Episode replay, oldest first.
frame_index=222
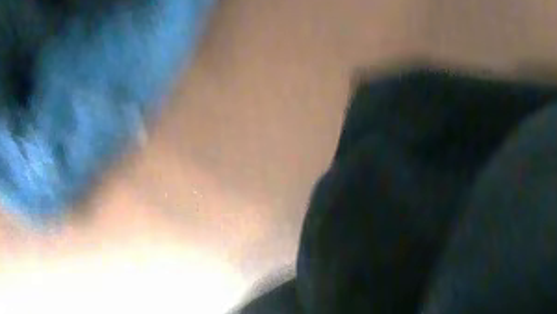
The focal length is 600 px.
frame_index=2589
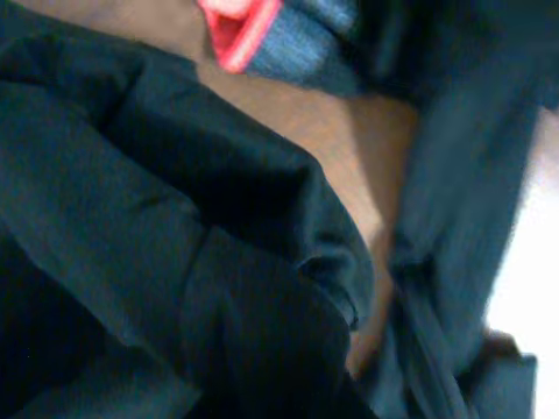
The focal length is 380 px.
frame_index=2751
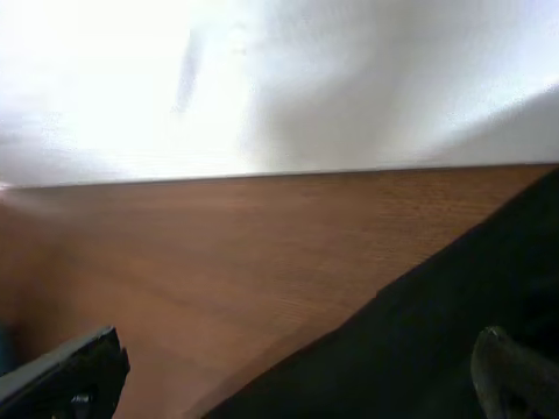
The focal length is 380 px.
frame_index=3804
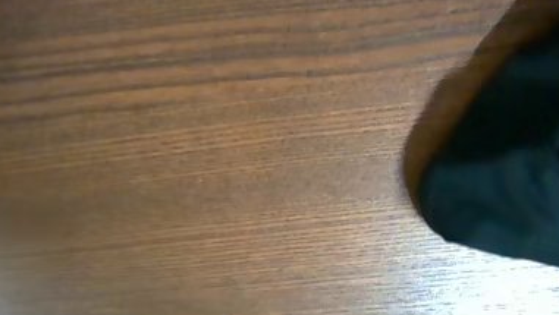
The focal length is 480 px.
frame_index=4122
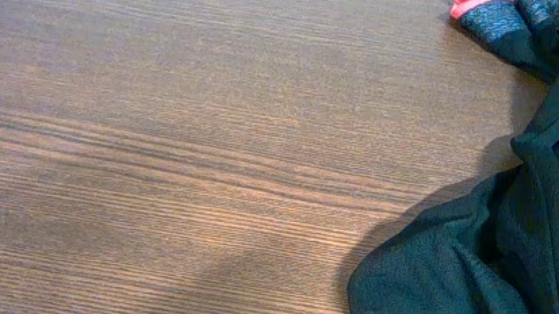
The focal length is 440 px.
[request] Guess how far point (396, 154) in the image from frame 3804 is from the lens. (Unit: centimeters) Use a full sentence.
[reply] Seen from the camera, point (396, 154) in the image from frame 3804 lies at a depth of 23.0 cm.
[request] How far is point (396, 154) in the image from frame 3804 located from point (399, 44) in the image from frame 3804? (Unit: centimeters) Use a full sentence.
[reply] As the crow flies, point (396, 154) in the image from frame 3804 to point (399, 44) in the image from frame 3804 is 5.0 cm.
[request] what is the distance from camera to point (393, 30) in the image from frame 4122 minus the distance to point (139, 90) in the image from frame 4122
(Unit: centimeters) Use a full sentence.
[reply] Seen from the camera, point (393, 30) in the image from frame 4122 lies further off than point (139, 90) in the image from frame 4122 by about 7.6 cm.
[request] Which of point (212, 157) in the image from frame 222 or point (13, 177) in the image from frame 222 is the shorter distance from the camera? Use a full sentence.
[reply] Looking at point (212, 157) in the image from frame 222 and point (13, 177) in the image from frame 222, the camera sits closer to point (212, 157) in the image from frame 222.
